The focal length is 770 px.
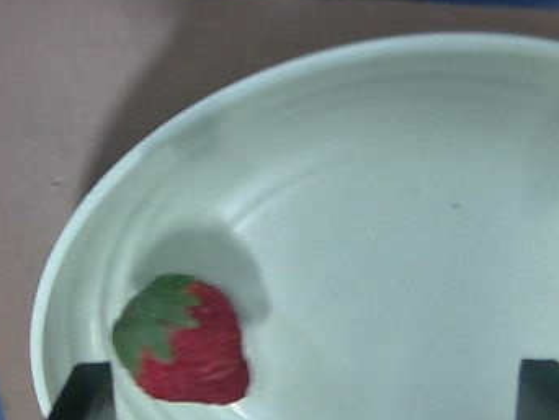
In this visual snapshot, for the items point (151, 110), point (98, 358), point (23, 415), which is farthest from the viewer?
point (23, 415)

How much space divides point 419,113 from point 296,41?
32 millimetres

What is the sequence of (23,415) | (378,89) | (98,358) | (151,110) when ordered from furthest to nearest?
(23,415)
(98,358)
(151,110)
(378,89)

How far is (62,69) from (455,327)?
0.406 ft

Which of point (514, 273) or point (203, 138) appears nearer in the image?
point (203, 138)

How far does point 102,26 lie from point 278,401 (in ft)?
0.40

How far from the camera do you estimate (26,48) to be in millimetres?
174

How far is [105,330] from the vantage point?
202 millimetres

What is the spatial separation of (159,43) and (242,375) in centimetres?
9.2

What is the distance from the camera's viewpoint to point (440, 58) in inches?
5.89

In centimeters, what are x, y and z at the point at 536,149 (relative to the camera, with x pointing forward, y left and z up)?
(17.6, -5.9, 1.4)

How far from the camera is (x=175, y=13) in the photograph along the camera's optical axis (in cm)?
16.8

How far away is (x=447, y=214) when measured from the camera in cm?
19.0

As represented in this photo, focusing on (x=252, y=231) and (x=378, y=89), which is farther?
(x=252, y=231)

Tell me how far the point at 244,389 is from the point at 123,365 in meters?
0.03

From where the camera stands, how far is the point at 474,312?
0.21 m

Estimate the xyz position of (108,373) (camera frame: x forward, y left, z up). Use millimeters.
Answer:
(141, 32, -30)

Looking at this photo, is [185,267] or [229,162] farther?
[185,267]

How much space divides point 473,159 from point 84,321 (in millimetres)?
105

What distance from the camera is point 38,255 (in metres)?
0.21

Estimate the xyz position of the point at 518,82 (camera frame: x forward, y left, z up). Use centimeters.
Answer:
(15.9, -4.9, 2.6)

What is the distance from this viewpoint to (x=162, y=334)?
196mm

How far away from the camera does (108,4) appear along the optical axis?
0.17 m
